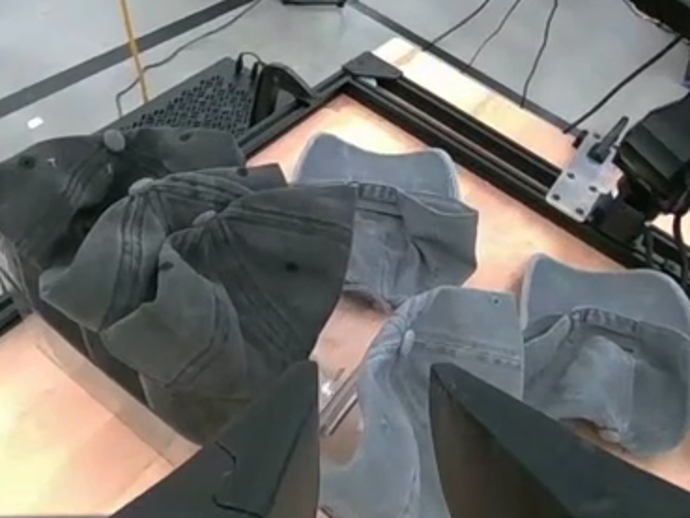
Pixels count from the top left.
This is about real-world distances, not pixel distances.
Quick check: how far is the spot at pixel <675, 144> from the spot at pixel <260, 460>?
About 644 mm
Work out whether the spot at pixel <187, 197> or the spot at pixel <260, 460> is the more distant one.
The spot at pixel <187, 197>
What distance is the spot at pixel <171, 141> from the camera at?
About 438 mm
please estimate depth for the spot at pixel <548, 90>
About 2585 mm
